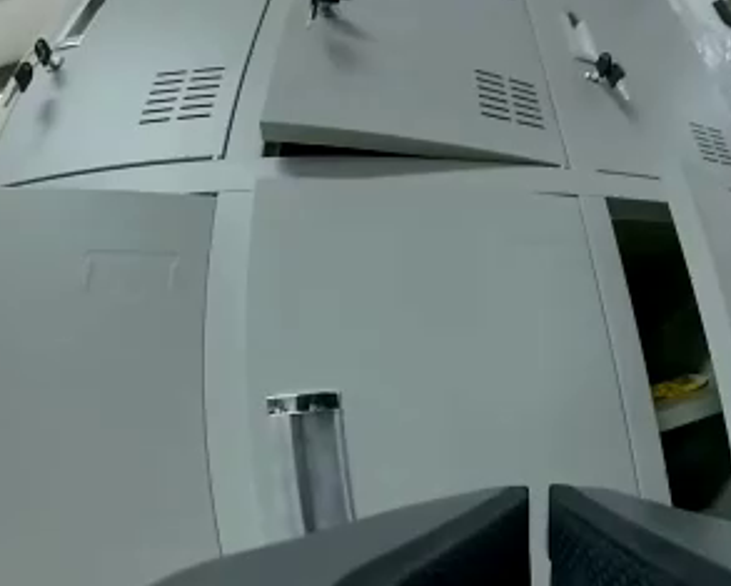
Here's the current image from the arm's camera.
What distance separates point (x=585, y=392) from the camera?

9.4 inches.

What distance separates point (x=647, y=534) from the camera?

2.2 inches.

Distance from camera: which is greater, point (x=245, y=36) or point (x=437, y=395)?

Point (x=245, y=36).

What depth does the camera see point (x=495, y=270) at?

10.6 inches.

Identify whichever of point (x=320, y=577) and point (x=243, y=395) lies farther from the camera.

Point (x=243, y=395).

